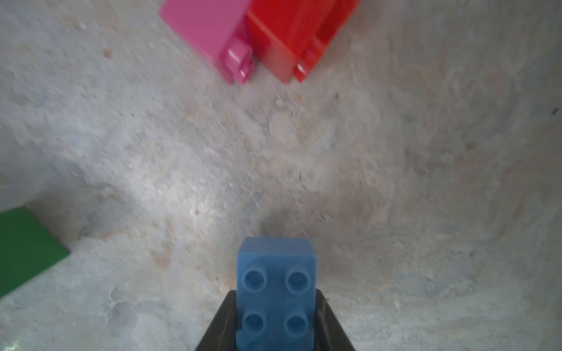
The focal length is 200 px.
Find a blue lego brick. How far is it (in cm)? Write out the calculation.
Location: (276, 265)
Edge pixels: (236, 294), (315, 295)
Apparent size = √((315 - 236)² + (295 - 294)²) = 79 px
Physical size ≈ 3.1 cm
Distance = focal length × physical size / apparent size = 200 × 3.1 / 79 = 7.8 cm
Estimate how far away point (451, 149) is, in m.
0.102
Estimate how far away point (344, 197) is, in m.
0.106
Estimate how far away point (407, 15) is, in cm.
8.7
